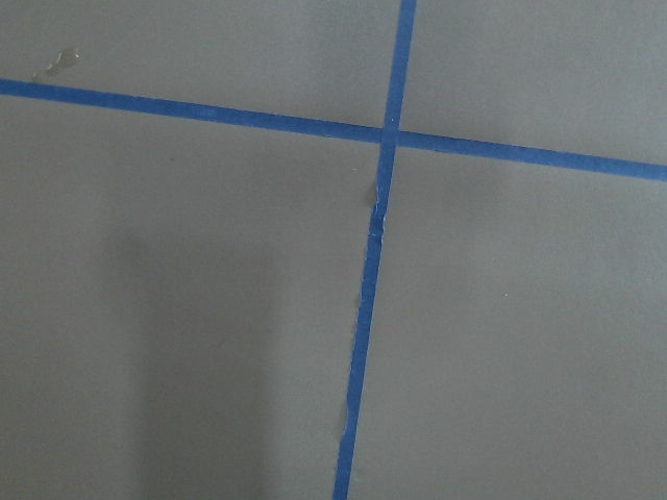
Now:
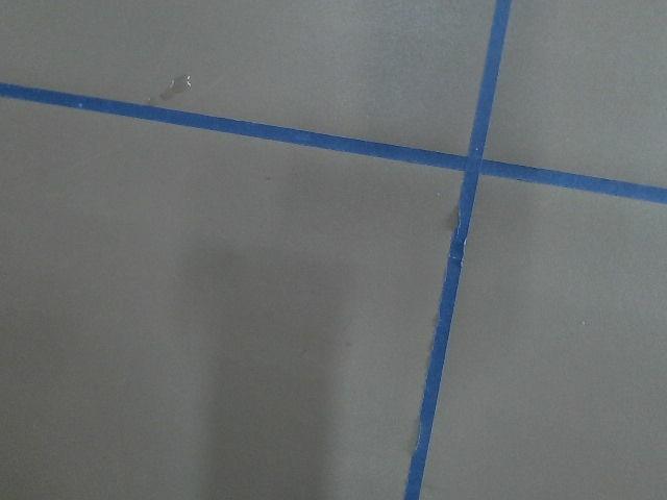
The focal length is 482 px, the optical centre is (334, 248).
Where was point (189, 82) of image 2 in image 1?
[78, 55]
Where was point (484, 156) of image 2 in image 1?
[400, 127]
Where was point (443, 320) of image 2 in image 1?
[365, 300]
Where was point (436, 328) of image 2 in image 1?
[358, 309]
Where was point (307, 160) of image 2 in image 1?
[214, 138]
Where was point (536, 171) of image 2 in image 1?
[453, 141]
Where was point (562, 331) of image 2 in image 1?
[485, 304]
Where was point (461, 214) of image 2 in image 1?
[379, 189]
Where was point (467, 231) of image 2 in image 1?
[386, 207]
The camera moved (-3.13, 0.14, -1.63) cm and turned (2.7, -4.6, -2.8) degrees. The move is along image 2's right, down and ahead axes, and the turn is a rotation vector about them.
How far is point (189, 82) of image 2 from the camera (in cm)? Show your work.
In image 1: (78, 55)
Lens distortion: small
Without the rotation = (78, 55) rotated by (-2.7, 4.6, 2.8) degrees = (138, 77)
Shift in x = 138 - 189 = -51 px
Pixels from centre = 138 - 334 = -196 px
Depth = (focal length * move right - pixels from centre * move ahead) / shift = (482 * (-3.13) - (-196) * (-1.63)) / (-51) = (-1508.66 - 319.48) / (-51) = -1828.14 / (-51) = 35.8 cm
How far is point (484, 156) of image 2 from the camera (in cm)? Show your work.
In image 1: (400, 127)
Lens distortion: small
Without the rotation = (400, 127) rotated by (-2.7, 4.6, 2.8) degrees = (444, 154)
Shift in x = 444 - 484 = -40 px
Pixels from centre = 444 - 334 = 110 px
Depth = (focal length * move right - pixels from centre * move ahead) / shift = (482 * (-3.13) - 110 * (-1.63)) / (-40) = (-1508.66 - (-179.3)) / (-40) = -1329.36 / (-40) = 33.2 cm
